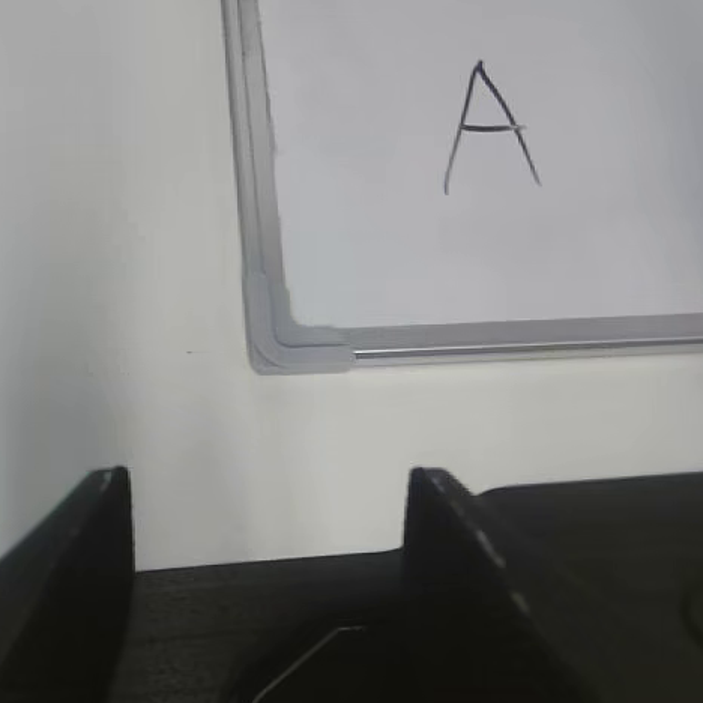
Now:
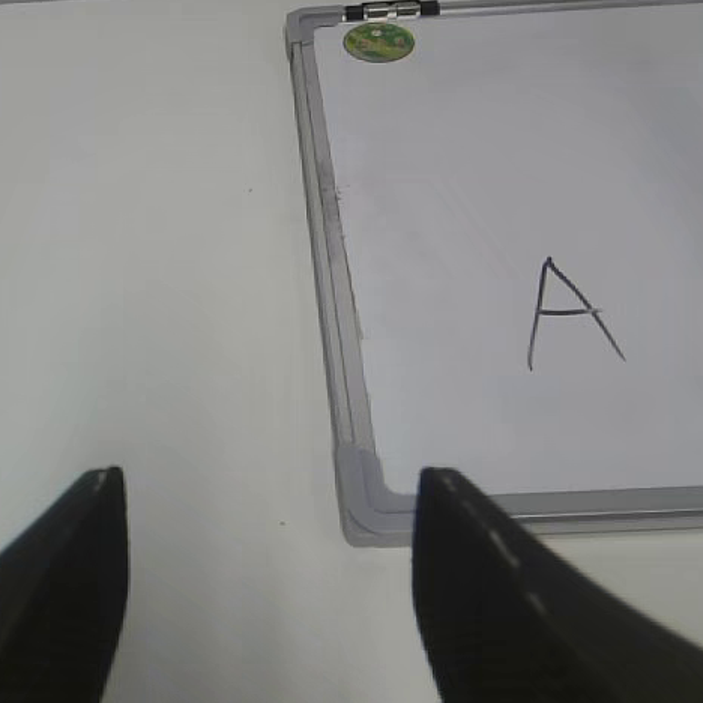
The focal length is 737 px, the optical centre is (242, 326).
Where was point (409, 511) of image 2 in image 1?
[313, 343]
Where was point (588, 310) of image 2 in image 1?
[511, 126]
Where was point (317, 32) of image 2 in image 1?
out of view
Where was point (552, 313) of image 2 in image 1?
[474, 129]
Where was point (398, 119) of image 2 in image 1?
out of view
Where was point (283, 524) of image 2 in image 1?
[189, 355]
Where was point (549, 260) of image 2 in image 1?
[479, 65]
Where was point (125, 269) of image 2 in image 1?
[7, 55]
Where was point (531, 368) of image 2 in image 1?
[445, 192]
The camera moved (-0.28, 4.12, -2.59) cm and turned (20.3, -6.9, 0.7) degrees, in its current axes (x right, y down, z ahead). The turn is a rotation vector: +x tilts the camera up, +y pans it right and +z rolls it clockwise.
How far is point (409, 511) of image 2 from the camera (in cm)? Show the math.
In image 1: (313, 343)
Lens distortion: small
With the camera's turn undone = (313, 343) rotated by (-20.3, 6.9, -0.7) degrees = (416, 620)
Parallax in y = 620 - 511 = 109 px
Pixels from centre = 620 - 326 = 294 px
Depth = (focal length × move down - pixels from centre × move ahead) / parallax = (737 × 4.12 - 294 × (-2.59)) / 109 = (3036.44 - (-761.46)) / 109 = 3797.9 / 109 = 34.8 cm
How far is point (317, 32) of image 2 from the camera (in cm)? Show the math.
In image 1: out of view, so can't triangulate
Depth by eye ≈ 59.6 cm
